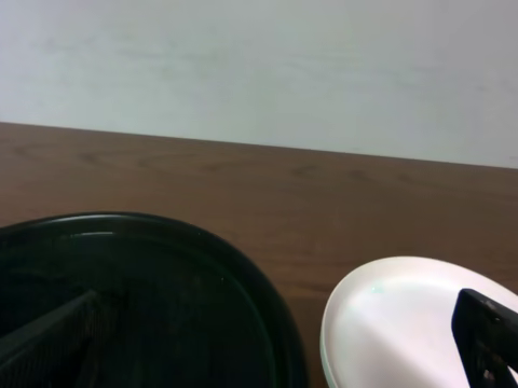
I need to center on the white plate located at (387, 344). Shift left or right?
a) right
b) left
a
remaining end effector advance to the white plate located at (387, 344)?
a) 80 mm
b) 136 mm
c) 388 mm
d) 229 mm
b
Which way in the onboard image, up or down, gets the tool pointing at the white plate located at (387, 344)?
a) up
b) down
b
